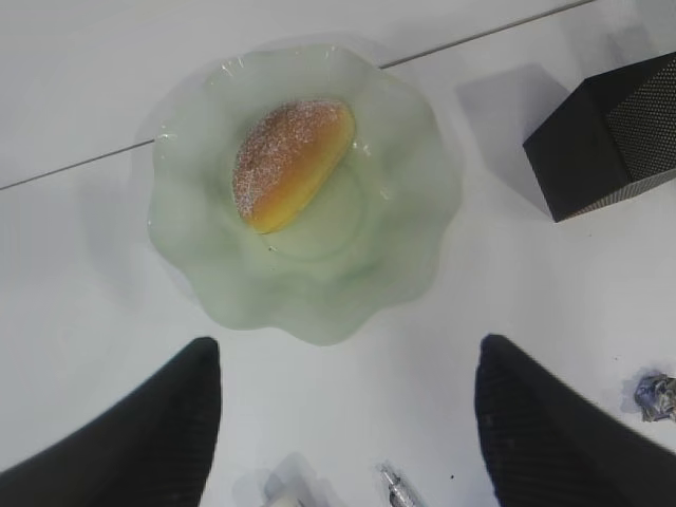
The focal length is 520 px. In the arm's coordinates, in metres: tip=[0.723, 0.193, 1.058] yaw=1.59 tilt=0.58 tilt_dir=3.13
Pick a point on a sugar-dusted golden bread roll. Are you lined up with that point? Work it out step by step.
Sugar-dusted golden bread roll: pixel (292, 150)
Spot straight below the gripper: (333, 354)
Gap right in the picture ≈ -0.032 m
Gap up in the picture ≈ 0.138 m
Picture right, in the arm's axes = (cos(yaw), sin(yaw)) = (cos(1.59), sin(1.59)) = (-0.019, 1.000)
Picture up, in the arm's axes = (-sin(yaw), cos(yaw)) = (-1.000, -0.019)
Move = gap right × picture right + gap up × picture up = -0.032 × (-0.019, 1.000) + 0.138 × (-1.000, -0.019) = (-0.137, -0.035) m
New position = tip + move = (0.723, 0.193) + (-0.137, -0.035) = (0.586, 0.158) m
Length of the move = √((-0.137)² + (-0.035)²) = 0.141 m
Lined up (within 0.02 m)? 0.141 ≥ 0.02, so no
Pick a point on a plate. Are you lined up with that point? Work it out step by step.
Plate: pixel (357, 254)
Spot straight below the gripper: (333, 354)
Gap right in the picture ≈ 0.017 m
Gap up in the picture ≈ 0.078 m
Picture right, in the arm's axes = (cos(yaw), sin(yaw)) = (cos(1.59), sin(1.59)) = (-0.019, 1.000)
Picture up, in the arm's axes = (-sin(yaw), cos(yaw)) = (-1.000, -0.019)
Move = gap right × picture right + gap up × picture up = 0.017 × (-0.019, 1.000) + 0.078 × (-1.000, -0.019) = (-0.078, 0.016) m
New position = tip + move = (0.723, 0.193) + (-0.078, 0.016) = (0.645, 0.209) m
Length of the move = √((-0.078)² + 0.016²) = 0.080 m
Lined up (within 0.02 m)? 0.080 ≥ 0.02, so no
